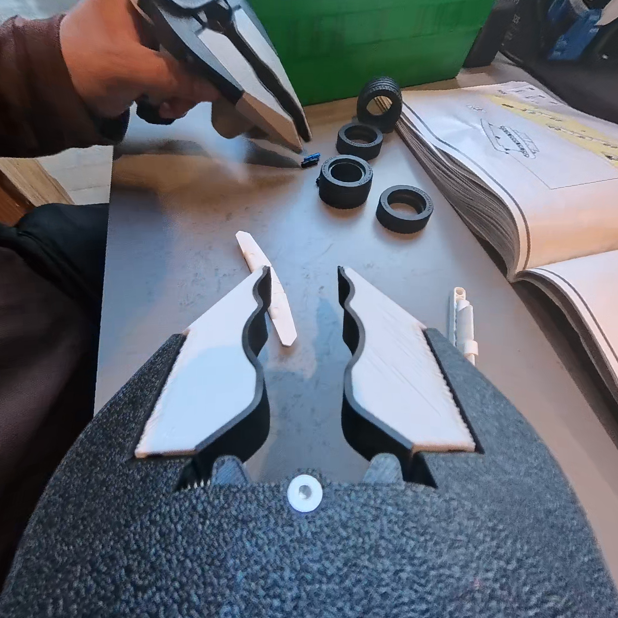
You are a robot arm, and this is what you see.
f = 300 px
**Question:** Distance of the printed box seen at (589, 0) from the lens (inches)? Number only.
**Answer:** 12.0

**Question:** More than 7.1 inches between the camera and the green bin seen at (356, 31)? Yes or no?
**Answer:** Yes

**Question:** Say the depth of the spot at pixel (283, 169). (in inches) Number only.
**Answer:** 10.8

